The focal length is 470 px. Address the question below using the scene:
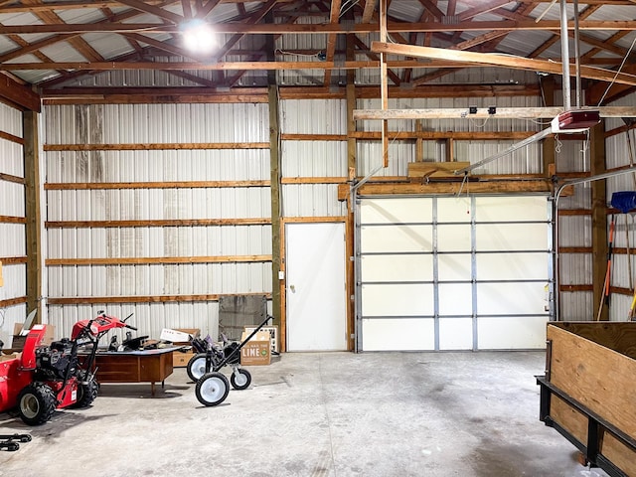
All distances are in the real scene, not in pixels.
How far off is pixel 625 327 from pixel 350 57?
22.1ft

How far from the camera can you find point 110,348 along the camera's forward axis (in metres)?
6.36

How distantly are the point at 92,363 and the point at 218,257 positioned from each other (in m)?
3.37

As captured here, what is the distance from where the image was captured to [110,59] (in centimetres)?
890

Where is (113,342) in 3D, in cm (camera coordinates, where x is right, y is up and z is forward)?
(-278, -141, 642)

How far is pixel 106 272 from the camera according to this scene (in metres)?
8.96

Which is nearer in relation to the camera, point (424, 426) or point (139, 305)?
point (424, 426)

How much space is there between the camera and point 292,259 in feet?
29.7

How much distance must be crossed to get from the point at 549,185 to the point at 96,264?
28.6 ft

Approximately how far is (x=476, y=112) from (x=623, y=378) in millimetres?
3601

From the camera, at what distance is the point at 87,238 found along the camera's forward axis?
896 cm

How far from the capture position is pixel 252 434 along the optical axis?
5004 millimetres

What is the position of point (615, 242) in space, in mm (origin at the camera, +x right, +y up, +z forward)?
(5553, -83, 8789)

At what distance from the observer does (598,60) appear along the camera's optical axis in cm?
791

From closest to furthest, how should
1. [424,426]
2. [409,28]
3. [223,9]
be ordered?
[424,426] < [409,28] < [223,9]

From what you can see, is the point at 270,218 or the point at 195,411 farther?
the point at 270,218

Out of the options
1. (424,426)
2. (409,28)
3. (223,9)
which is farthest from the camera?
(223,9)

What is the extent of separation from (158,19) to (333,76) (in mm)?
3309

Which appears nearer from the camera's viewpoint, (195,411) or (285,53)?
(195,411)

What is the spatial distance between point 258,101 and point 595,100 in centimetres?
635

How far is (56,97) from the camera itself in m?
8.92

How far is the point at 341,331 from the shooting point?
902 cm

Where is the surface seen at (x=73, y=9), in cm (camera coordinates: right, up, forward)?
(-342, 320, 659)
